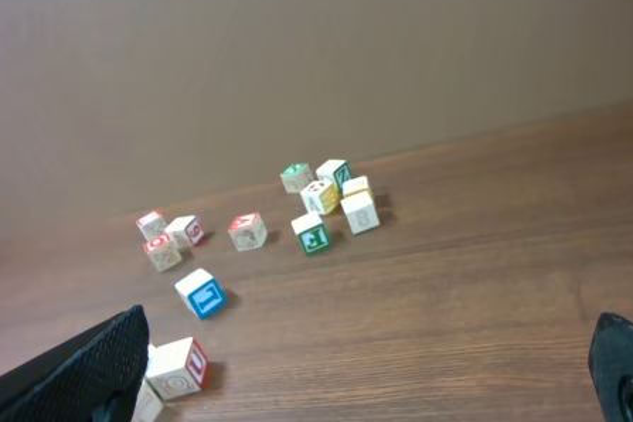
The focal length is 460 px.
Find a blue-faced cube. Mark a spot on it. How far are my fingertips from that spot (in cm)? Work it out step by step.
Where the fingertips would meet: pixel (368, 335), depth ≈ 9.5 cm
Blue-faced cube: pixel (201, 291), depth ≈ 42.6 cm
Forward = object depth − fingertip depth = 42.6 − 9.5 = 33.1 cm
Right of the fingertips ≈ -15.5 cm
Down from the fingertips ≈ 8.1 cm
Total distance = √(forward² + right² + down²) = √(33.1² + (-15.5)² + 8.1²) = 37.4 cm
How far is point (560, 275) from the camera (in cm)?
34.7
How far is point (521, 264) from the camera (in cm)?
37.0
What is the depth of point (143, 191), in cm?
71.2
